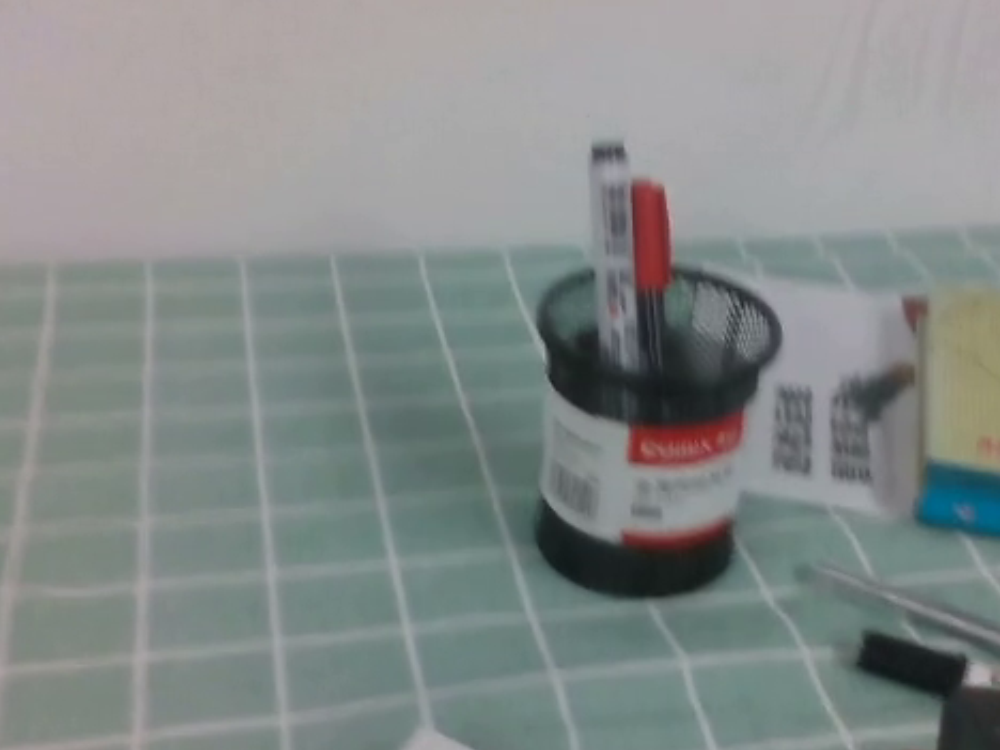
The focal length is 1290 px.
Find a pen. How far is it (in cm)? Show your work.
Location: (648, 195)
Edges: (649, 182), (657, 372)
Span in pixels = √((657 - 649)² + (372 - 182)²) = 190 px
True span ≈ 7.0 cm
Depth = focal length · true span / span in pixels = 1290 · 7.0 / 190 = 47.5 cm
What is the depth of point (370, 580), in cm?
52.0
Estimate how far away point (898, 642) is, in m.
0.492
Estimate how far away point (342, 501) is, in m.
0.563
